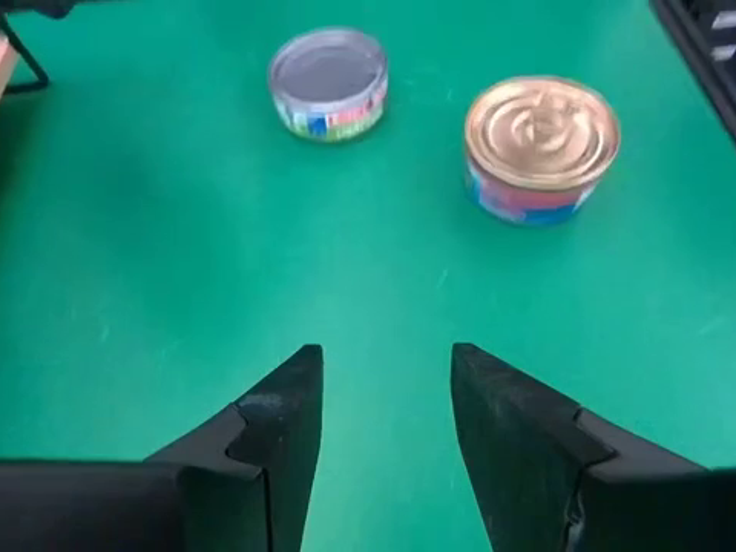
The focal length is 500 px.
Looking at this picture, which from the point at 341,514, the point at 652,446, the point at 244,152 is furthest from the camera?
the point at 244,152

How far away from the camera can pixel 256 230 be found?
320 mm

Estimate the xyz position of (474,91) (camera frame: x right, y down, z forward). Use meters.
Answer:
(0.078, -0.136, 0.369)

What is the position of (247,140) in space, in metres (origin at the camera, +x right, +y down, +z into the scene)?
(-0.089, -0.100, 0.362)

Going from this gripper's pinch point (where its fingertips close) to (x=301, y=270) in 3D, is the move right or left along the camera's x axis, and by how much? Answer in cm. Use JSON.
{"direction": "left", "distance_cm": 4.6}

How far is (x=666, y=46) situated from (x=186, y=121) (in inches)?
14.36

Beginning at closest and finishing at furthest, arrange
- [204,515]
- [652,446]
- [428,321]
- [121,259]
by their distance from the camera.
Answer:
[204,515] < [652,446] < [428,321] < [121,259]

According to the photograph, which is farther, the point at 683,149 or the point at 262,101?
the point at 262,101

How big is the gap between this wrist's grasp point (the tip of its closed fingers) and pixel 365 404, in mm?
158

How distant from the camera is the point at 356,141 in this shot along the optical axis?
0.353 metres

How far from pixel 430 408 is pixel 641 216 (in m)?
0.175

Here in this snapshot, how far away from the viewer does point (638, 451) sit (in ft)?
0.210

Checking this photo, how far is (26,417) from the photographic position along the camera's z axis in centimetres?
26.8

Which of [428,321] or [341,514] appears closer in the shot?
[341,514]

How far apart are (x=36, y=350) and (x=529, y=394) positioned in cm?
30.8

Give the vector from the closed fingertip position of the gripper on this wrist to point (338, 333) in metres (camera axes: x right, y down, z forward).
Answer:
(-0.022, 0.013, 0.172)

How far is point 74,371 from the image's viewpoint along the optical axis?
280 millimetres

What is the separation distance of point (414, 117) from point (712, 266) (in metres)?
0.207

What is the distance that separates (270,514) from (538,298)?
9.80 inches

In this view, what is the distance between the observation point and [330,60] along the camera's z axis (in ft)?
1.142

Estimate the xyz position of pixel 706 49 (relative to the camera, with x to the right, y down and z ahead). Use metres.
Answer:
(0.245, -0.164, 0.372)

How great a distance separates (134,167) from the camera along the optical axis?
35.7 centimetres

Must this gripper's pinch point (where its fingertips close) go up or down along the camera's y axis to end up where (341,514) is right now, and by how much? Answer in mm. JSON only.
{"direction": "down", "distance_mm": 94}

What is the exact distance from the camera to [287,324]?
0.286m

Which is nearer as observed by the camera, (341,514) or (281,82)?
(341,514)

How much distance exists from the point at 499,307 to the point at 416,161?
118 millimetres

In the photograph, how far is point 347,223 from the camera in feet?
1.046
